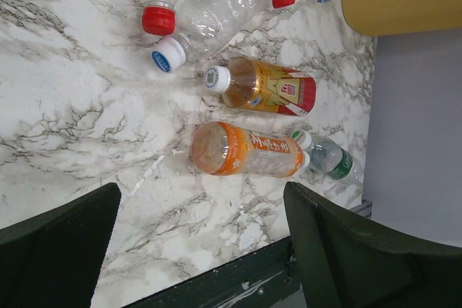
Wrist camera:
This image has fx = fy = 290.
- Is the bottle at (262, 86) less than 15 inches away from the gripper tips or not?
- Yep
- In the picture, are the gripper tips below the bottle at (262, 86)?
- Yep
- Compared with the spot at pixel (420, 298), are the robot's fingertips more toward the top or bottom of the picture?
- Top
